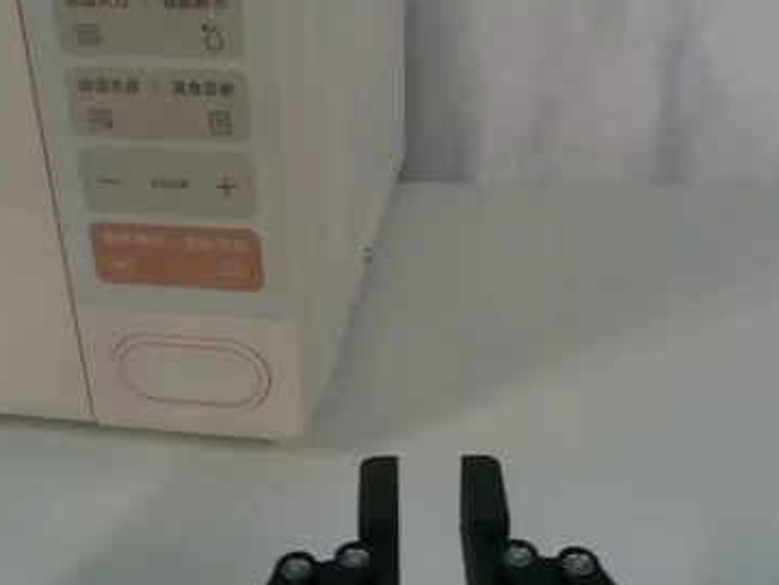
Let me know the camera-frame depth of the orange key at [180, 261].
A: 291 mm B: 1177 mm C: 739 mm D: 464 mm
A
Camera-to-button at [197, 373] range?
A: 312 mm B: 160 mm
A
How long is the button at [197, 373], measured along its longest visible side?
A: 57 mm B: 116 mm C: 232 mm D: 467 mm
A
